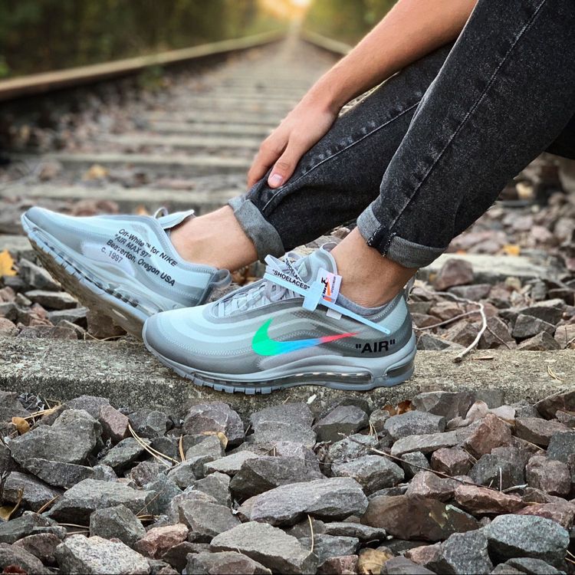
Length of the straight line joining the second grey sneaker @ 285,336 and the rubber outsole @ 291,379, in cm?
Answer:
approximately 5 cm
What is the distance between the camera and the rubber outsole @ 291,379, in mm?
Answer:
approximately 1444 mm
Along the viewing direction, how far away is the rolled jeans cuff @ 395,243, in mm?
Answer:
approximately 1343 mm
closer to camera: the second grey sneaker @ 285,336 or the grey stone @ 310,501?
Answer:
the grey stone
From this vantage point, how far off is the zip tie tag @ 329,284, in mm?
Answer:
approximately 1395 mm
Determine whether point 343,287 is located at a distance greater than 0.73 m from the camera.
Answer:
yes
